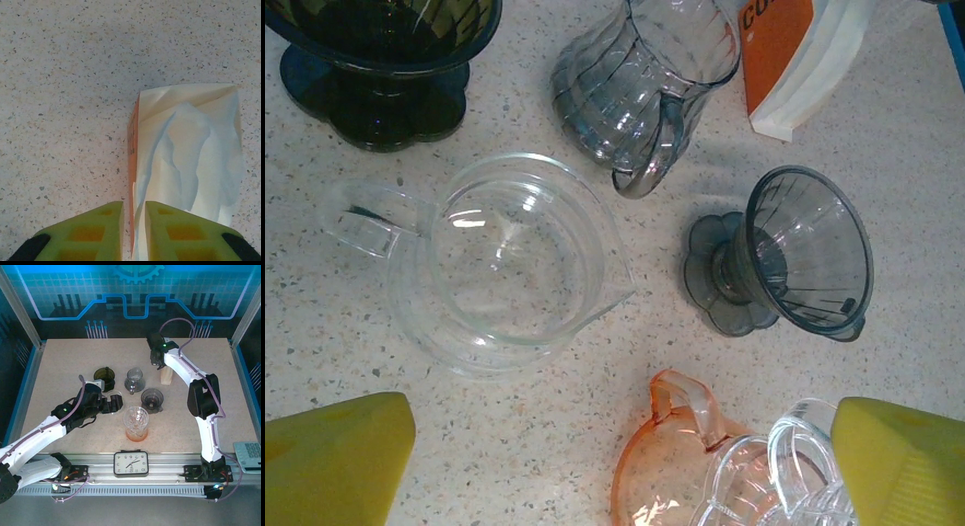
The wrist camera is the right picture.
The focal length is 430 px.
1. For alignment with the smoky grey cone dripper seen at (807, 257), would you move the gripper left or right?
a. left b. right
b
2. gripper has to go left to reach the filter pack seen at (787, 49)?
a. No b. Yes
a
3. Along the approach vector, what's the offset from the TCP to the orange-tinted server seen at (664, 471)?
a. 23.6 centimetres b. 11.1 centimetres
b
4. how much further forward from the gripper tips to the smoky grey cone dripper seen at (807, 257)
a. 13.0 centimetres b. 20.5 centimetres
b
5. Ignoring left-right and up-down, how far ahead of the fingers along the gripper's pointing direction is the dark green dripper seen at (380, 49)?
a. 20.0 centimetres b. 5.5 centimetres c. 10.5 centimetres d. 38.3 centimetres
a
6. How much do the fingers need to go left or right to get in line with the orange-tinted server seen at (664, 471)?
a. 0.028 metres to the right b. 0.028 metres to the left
a
